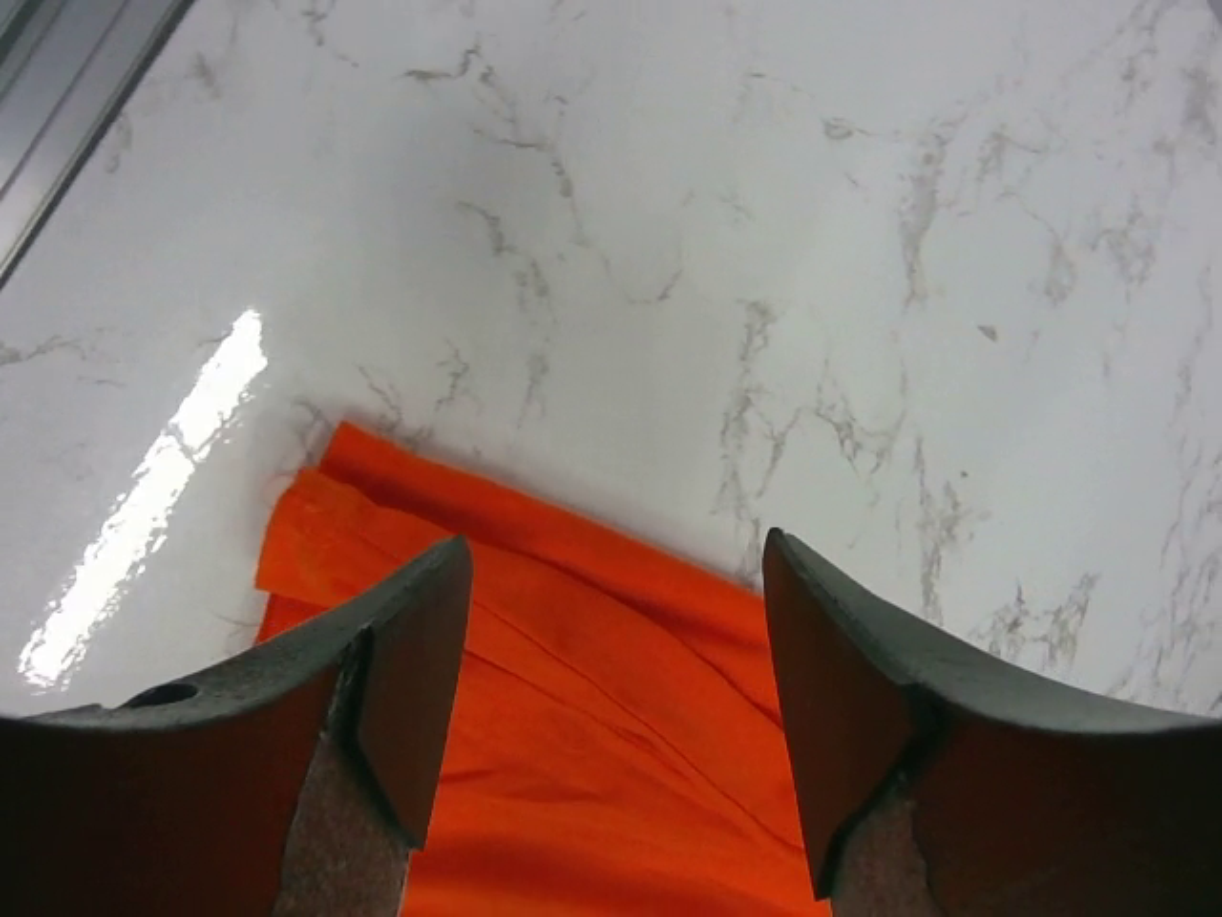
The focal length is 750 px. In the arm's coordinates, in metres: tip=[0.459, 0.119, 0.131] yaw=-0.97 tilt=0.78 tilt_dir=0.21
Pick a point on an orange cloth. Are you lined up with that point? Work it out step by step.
Orange cloth: at (617, 782)
Going straight down, the gripper lands at: (500, 463)
Gap right in the image ≈ 0.043 m
Gap up in the image ≈ -0.132 m
Image right, in the arm's axes = (cos(yaw), sin(yaw)) = (cos(-0.97), sin(-0.97)) = (0.565, -0.825)
Image up, in the arm's axes = (-sin(yaw), cos(yaw)) = (0.825, 0.565)
Move = gap right × image right + gap up × image up = 0.043 × (0.565, -0.825) + (-0.132) × (0.825, 0.565) = (-0.085, -0.110) m
New position = tip + move = (0.459, 0.119) + (-0.085, -0.110) = (0.374, 0.009) m
Distance to move = √((-0.085)² + (-0.110)²) = 0.139 m
Lined up (within 0.02 m)? 0.139 ≥ 0.02, so no
